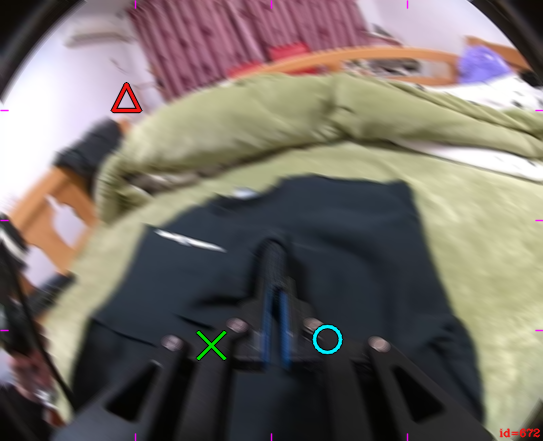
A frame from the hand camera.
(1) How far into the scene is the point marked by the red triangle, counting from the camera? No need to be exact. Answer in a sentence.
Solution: Relative to the camera, the point marked by the red triangle sits at a depth of 1338 millimeters.
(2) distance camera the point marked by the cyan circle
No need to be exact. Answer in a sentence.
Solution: In camera coordinates, the point marked by the cyan circle has a depth of 65 millimeters.
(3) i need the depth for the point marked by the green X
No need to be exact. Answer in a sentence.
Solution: The estimated depth of the point marked by the green X from the camera is 61 millimeters.
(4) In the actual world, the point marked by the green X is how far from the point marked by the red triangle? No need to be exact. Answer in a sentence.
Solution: The direct distance between the point marked by the green X and the point marked by the red triangle works out to 2355 millimeters.
